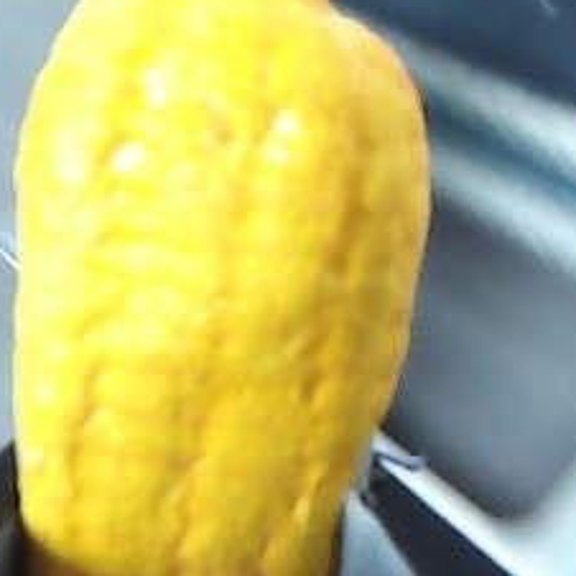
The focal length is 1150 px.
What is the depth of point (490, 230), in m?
0.47
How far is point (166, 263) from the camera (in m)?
0.10
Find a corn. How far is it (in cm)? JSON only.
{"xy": [212, 381], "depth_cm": 9.8}
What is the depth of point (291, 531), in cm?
10.5
